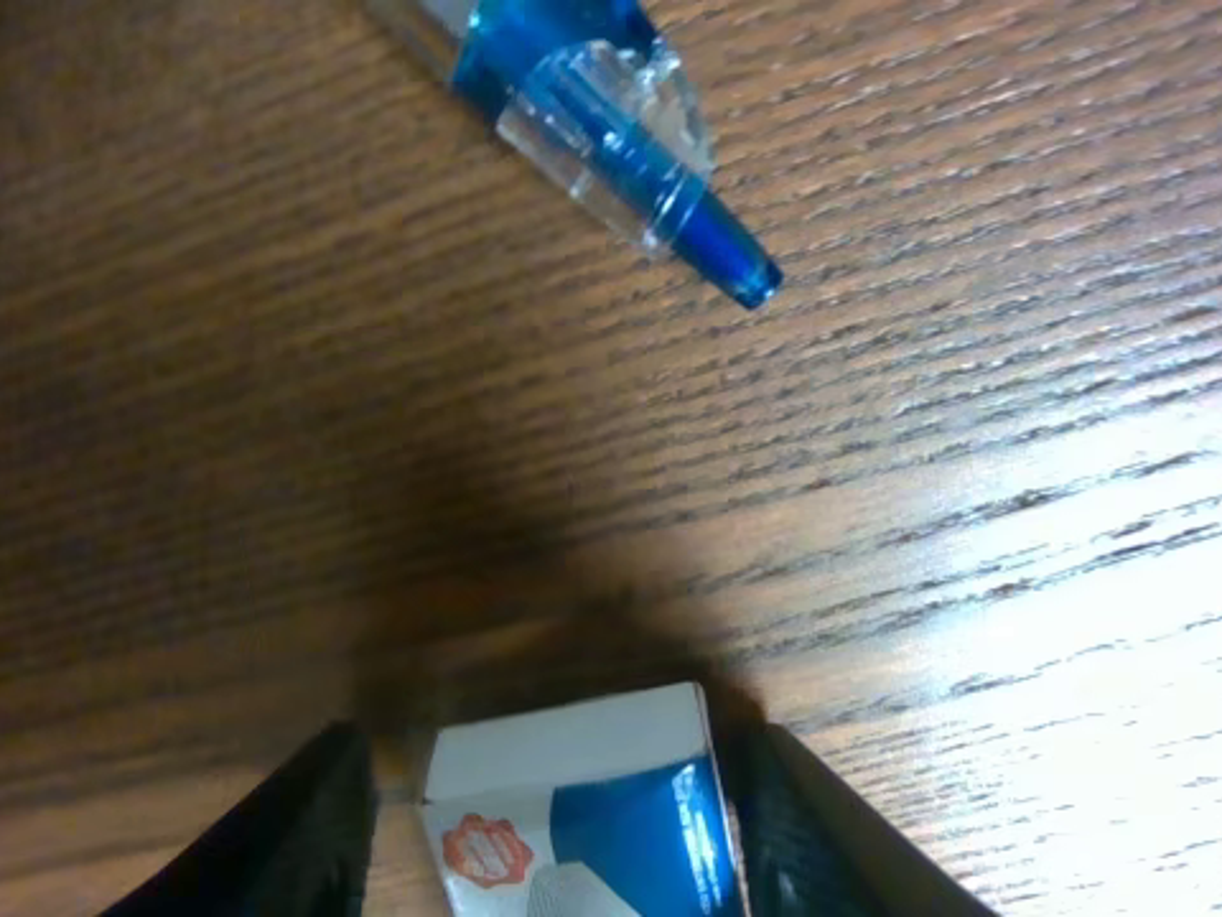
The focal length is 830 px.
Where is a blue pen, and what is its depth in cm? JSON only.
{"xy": [561, 67], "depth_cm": 6.8}
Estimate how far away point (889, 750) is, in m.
0.10
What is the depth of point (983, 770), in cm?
9.6
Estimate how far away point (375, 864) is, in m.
0.10
